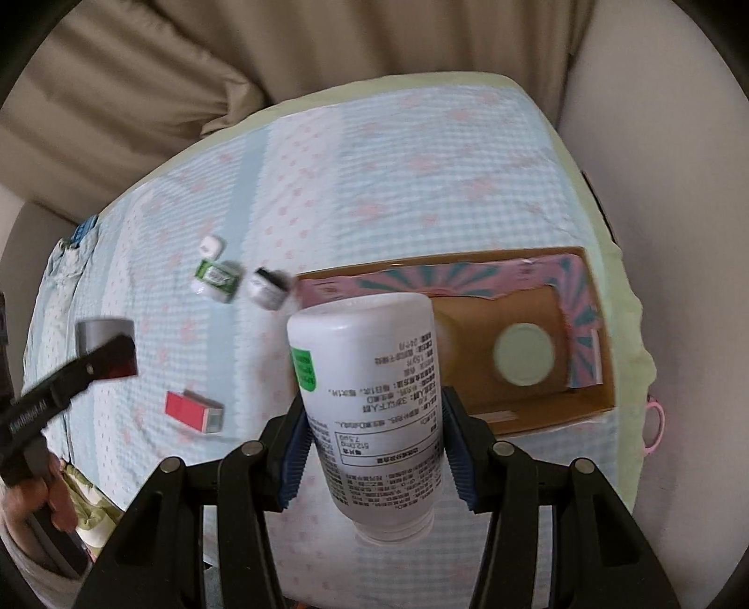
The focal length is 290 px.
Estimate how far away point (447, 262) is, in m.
0.270
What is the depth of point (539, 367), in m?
0.266
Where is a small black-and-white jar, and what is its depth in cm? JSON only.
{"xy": [268, 288], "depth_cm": 37.4}
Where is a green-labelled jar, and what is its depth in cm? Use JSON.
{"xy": [216, 280], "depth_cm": 39.0}
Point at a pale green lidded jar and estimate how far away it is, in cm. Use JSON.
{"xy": [524, 354], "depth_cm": 27.3}
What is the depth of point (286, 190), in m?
0.456
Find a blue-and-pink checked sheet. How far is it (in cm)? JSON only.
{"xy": [398, 187], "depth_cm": 40.1}
